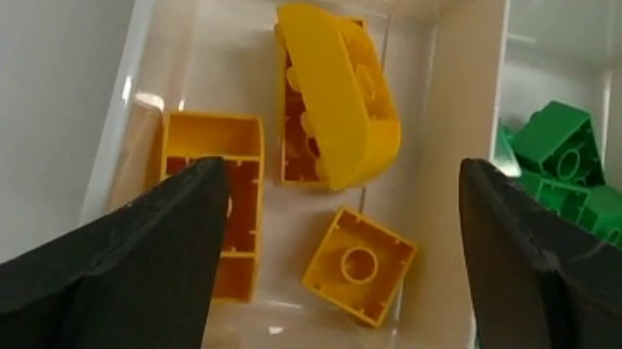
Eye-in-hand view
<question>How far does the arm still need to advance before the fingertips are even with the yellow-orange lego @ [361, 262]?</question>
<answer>2.5 centimetres</answer>
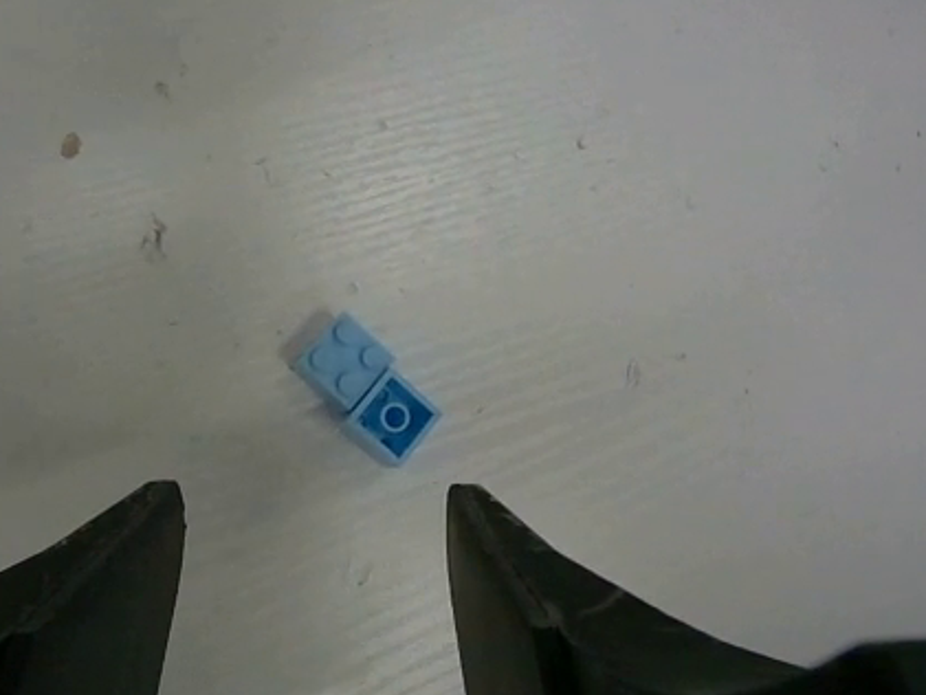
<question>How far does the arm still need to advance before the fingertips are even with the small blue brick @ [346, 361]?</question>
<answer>4.7 centimetres</answer>
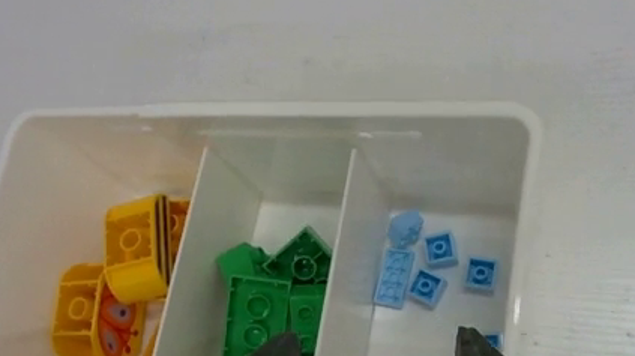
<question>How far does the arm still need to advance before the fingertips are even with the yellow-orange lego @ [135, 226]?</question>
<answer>15.8 centimetres</answer>
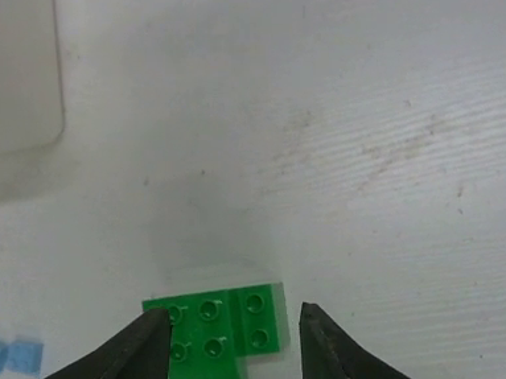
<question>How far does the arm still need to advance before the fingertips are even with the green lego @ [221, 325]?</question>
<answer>3.8 centimetres</answer>
